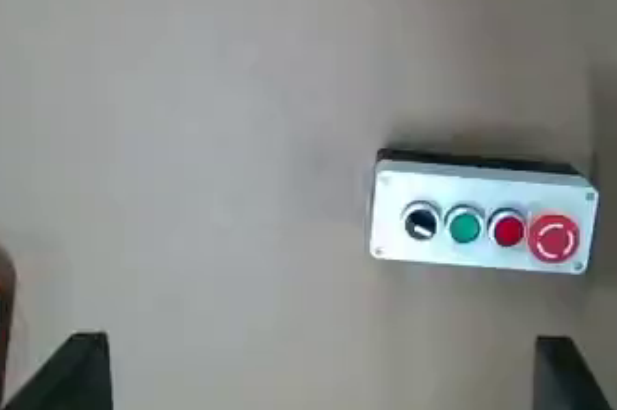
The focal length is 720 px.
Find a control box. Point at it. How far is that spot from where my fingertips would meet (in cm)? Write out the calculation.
Where the fingertips would meet: pixel (327, 347), depth ≈ 15.6 cm
Control box: pixel (484, 212), depth ≈ 55.0 cm
Ahead = object depth − fingertip depth = 55.0 − 15.6 = 39.4 cm
Right of the fingertips ≈ 9.8 cm
Down from the fingertips ≈ 2.4 cm
Distance = √(ahead² + right² + down²) = √(39.4² + 9.8² + 2.4²) = 40.7 cm
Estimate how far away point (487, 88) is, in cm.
60.0
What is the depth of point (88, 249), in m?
0.62
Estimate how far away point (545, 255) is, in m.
0.54
